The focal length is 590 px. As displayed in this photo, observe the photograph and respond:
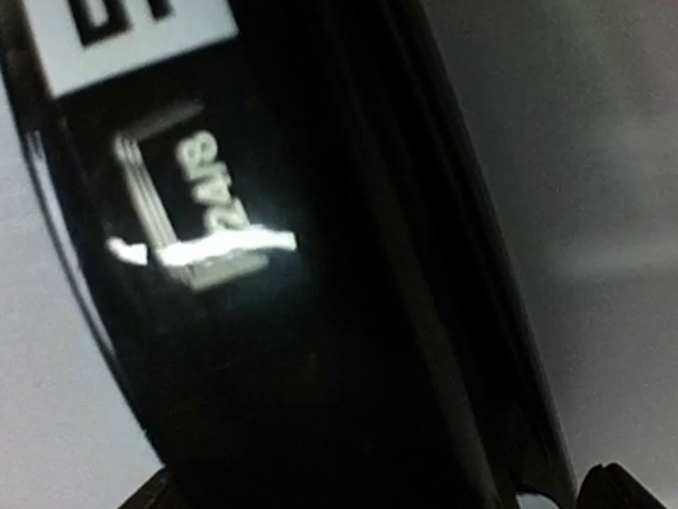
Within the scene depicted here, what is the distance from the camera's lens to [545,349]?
0.094 metres

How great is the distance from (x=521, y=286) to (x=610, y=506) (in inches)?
1.45

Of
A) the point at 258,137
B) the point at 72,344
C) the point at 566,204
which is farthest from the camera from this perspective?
the point at 72,344

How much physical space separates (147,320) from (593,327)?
0.069m

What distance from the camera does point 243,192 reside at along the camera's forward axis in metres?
0.057

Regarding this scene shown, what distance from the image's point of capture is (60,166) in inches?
2.33

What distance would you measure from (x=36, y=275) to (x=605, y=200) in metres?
0.094

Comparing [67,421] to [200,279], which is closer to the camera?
[200,279]

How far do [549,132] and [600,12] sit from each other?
18 millimetres

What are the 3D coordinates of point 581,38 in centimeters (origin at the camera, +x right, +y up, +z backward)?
(3.0, 2.7, -6.6)

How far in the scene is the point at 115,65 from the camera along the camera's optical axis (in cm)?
5.4

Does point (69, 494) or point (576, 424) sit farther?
point (69, 494)

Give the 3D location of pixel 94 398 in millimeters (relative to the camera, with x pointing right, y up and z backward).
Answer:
(-50, -30, -111)

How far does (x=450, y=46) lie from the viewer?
2.72 inches

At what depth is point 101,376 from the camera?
0.350 ft

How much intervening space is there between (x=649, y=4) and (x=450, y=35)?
2.7cm

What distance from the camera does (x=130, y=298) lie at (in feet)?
0.209

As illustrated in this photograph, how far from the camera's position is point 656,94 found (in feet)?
0.227

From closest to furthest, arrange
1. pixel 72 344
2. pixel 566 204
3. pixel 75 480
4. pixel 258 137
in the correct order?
pixel 258 137 → pixel 566 204 → pixel 72 344 → pixel 75 480

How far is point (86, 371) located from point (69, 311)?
0.049 feet

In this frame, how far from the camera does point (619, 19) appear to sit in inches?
2.53

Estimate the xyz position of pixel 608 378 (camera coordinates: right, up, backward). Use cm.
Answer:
(4.8, -2.3, -9.8)

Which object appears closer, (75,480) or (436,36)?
(436,36)
